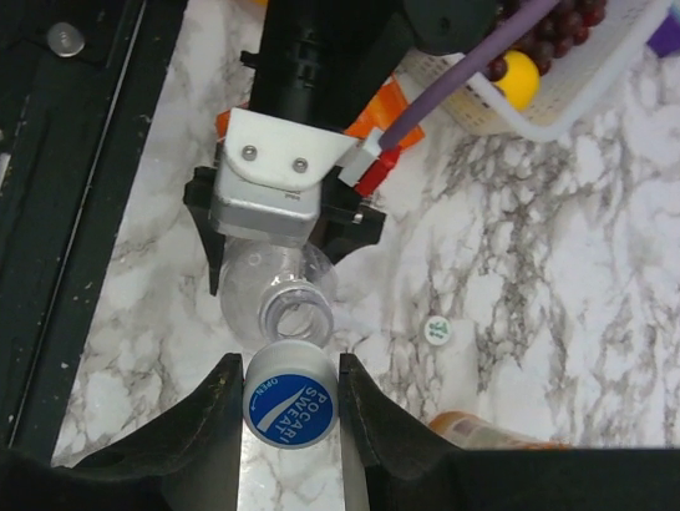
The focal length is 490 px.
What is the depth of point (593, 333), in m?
0.537
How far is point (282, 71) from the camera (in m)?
0.251
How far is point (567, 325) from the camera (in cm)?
52.9
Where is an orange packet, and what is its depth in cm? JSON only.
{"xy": [389, 102], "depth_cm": 46.7}
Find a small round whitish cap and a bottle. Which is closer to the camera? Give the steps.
Small round whitish cap: pixel (292, 377), depth ≈ 13.2 cm
Bottle: pixel (275, 289), depth ≈ 20.2 cm
Compare the depths: 13.2 < 20.2
Closer: small round whitish cap
